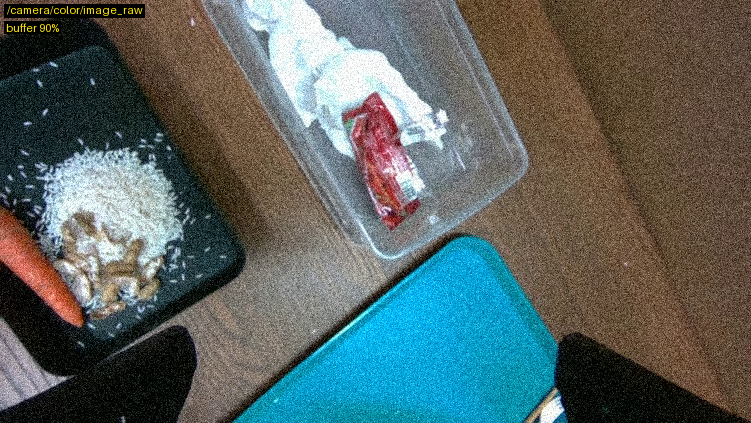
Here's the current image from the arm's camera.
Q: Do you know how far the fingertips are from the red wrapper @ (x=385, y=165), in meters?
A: 0.307
